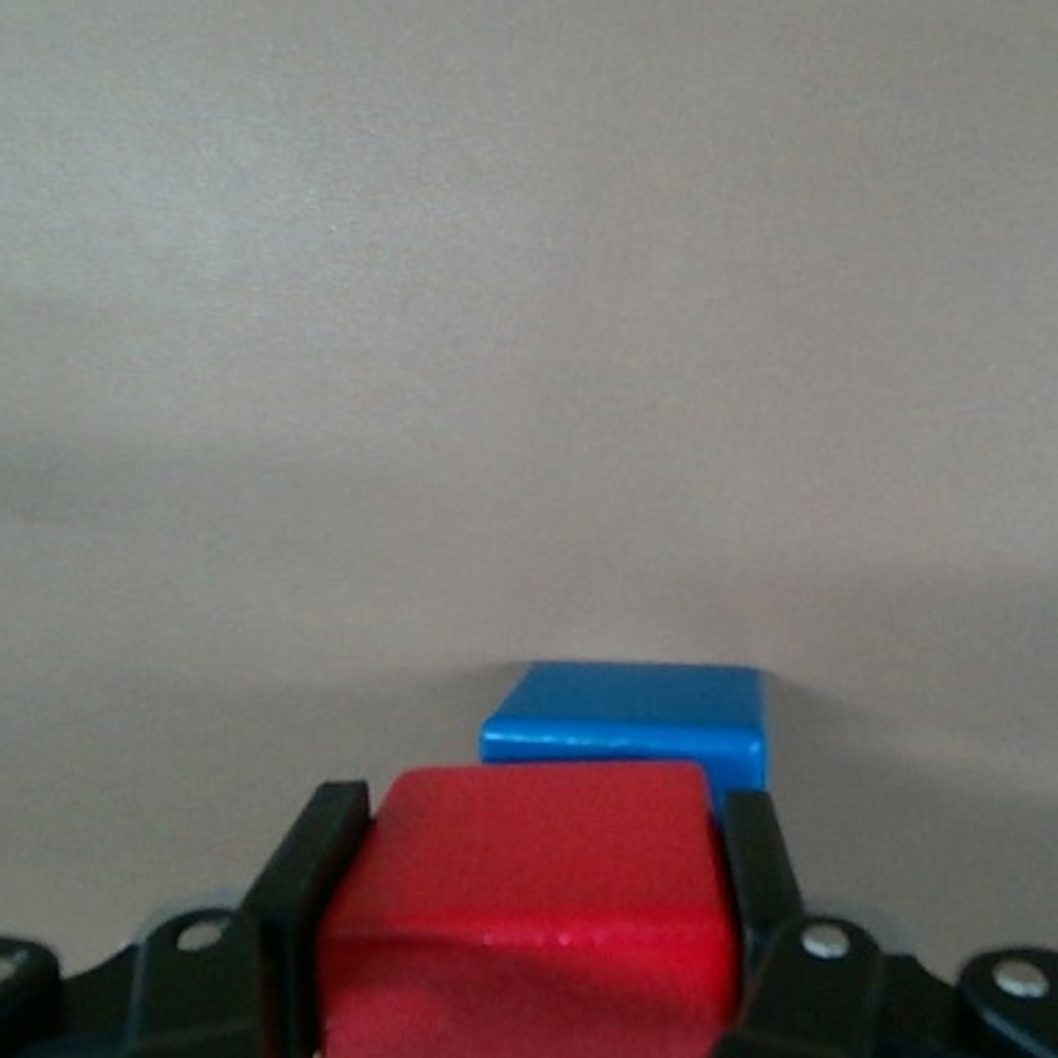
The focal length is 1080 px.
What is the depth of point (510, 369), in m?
0.24
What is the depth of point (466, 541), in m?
0.24
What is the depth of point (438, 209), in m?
0.24
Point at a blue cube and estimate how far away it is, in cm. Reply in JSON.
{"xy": [624, 729], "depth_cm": 18.9}
